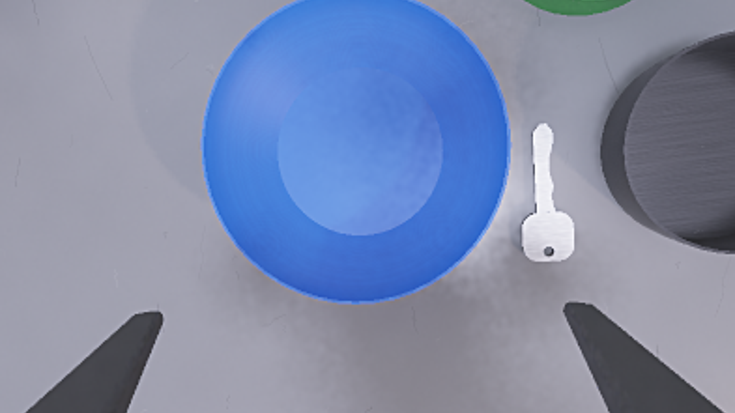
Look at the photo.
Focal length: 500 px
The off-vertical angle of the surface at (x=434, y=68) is 49 deg.
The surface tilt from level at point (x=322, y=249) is 40 deg.
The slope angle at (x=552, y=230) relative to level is 0 deg.
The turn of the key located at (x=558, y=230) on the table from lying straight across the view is 85 deg.
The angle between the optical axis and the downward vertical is 9 deg.
